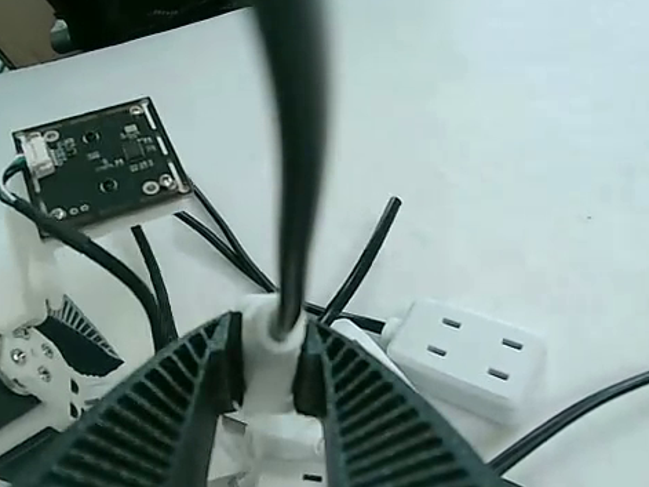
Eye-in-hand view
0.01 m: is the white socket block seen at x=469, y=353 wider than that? yep
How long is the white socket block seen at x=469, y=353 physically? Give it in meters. ~0.057 m
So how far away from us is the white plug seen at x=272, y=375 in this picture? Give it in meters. ~0.128 m
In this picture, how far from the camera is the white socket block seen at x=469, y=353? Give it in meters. ~0.211 m
